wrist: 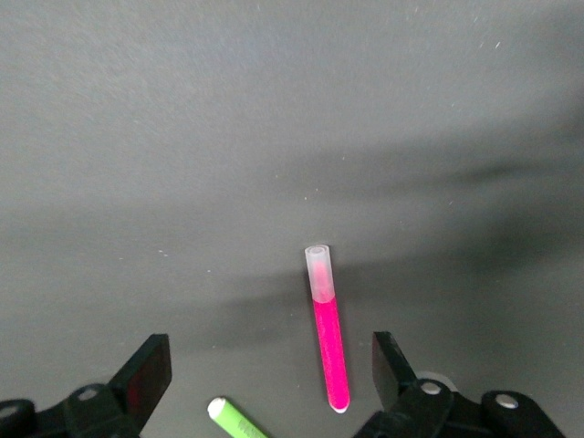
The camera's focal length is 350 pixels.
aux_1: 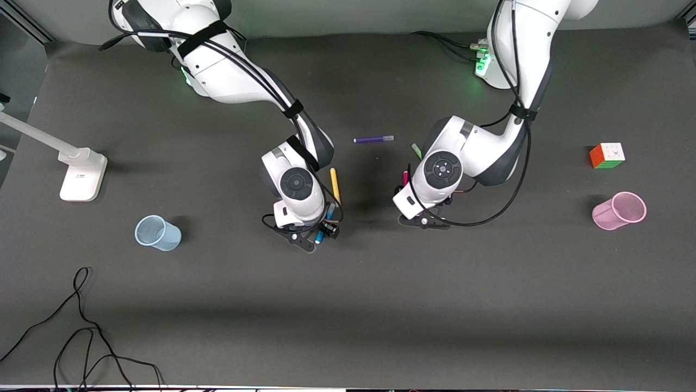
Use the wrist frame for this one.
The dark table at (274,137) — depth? 20.8 centimetres.
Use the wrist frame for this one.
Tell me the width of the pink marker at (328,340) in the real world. 1.7 centimetres.
